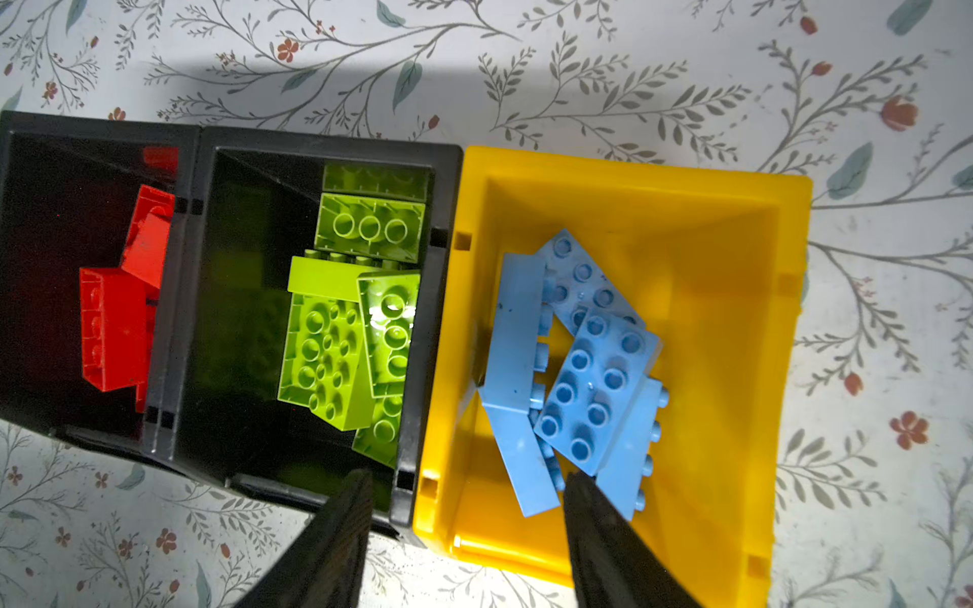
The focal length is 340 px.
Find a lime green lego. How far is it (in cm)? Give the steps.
Pixel: (386, 290)
Edge pixels: (388, 271), (396, 395)
Apparent size = sqrt((396 - 388)^2 + (395 - 271)^2) = 124 px
True size: about 6.1 cm
Depth = focal length * true size / apparent size = 340 * 6.1 / 124 = 16.7 cm
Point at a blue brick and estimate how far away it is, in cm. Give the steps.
Pixel: (583, 292)
Edge pixels: (557, 316), (606, 276)
Apparent size = sqrt((606 - 557)^2 + (316 - 276)^2) = 63 px
True size: about 3.1 cm
Depth = focal length * true size / apparent size = 340 * 3.1 / 63 = 16.7 cm
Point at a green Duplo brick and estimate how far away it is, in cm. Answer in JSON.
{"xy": [349, 178], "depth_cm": 16.6}
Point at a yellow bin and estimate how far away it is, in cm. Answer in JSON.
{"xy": [697, 269], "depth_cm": 16.4}
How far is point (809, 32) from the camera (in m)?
0.185
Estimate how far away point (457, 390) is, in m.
0.130
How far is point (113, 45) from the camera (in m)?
0.259
